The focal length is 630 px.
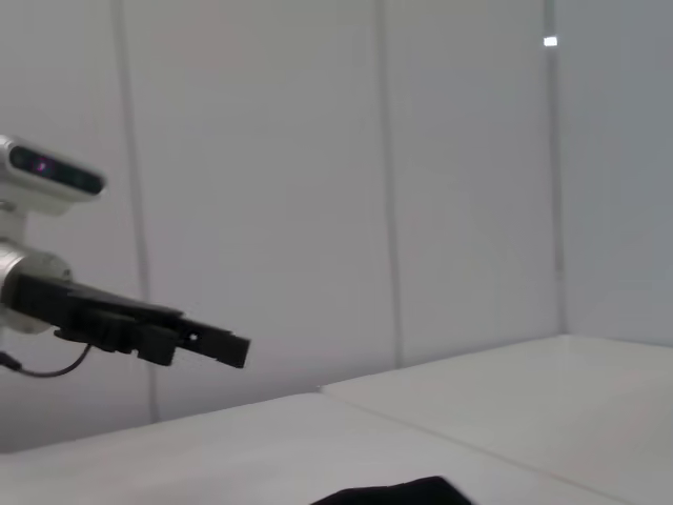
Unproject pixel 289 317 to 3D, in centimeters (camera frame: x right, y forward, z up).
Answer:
(-7.9, 94.3, -9.4)

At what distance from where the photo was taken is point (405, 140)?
1.035 m

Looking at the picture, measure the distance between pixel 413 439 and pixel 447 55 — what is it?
659mm

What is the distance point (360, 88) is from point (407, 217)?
0.218 meters

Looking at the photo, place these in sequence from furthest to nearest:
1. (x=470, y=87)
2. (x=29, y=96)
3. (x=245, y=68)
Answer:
(x=470, y=87), (x=245, y=68), (x=29, y=96)

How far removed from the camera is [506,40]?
44.84 inches

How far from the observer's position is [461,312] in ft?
3.657

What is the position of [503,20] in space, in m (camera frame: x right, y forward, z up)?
(0.282, 1.132, 0.412)

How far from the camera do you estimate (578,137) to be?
1.178 meters

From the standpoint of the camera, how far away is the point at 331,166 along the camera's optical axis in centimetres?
96.7

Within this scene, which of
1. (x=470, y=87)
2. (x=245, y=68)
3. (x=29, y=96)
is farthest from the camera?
(x=470, y=87)

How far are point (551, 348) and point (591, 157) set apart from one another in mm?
354

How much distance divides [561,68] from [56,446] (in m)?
1.023

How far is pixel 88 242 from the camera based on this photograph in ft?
2.626

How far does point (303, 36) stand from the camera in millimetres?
931

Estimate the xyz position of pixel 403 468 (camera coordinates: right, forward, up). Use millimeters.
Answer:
(58, 617, -207)

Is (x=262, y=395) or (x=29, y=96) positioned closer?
(x=29, y=96)

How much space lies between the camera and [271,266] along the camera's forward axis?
3.034 feet

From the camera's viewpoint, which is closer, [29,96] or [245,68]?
[29,96]

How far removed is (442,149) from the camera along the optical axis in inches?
42.33

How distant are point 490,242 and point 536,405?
399 mm

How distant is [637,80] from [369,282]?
564 mm

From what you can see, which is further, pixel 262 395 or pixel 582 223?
pixel 582 223
